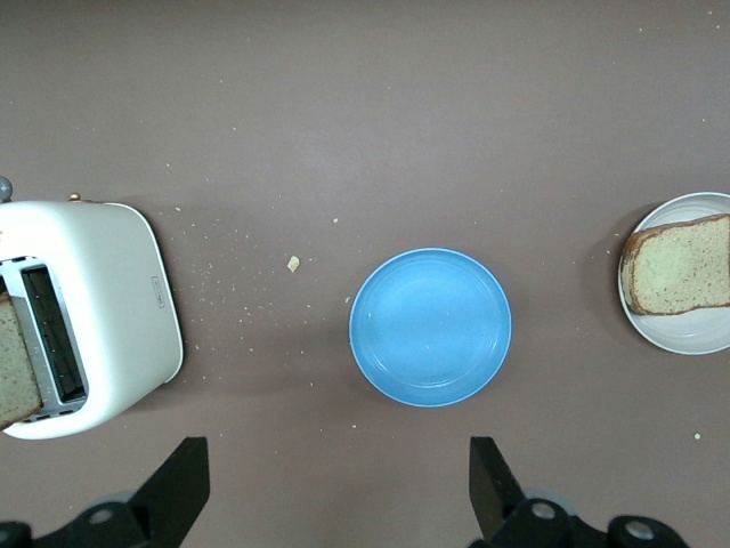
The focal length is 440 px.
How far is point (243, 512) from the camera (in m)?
0.592
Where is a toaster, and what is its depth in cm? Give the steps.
Location: (82, 271)
Opposite edges: (88, 201), (95, 424)
Span in pixels = √((95 - 88)² + (424 - 201)²) = 223 px
True span ≈ 22.2 cm
Depth = focal length × true span / span in pixels = 440 × 22.2 / 223 = 43.8 cm
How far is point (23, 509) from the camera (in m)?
0.591
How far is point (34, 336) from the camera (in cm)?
40.2
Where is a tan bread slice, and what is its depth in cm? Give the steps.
Location: (675, 265)
Opposite edges: (671, 224), (685, 311)
Span in pixels = √((685 - 671)² + (311 - 224)²) = 88 px
True span ≈ 10.9 cm
Depth = focal length × true span / span in pixels = 440 × 10.9 / 88 = 54.5 cm
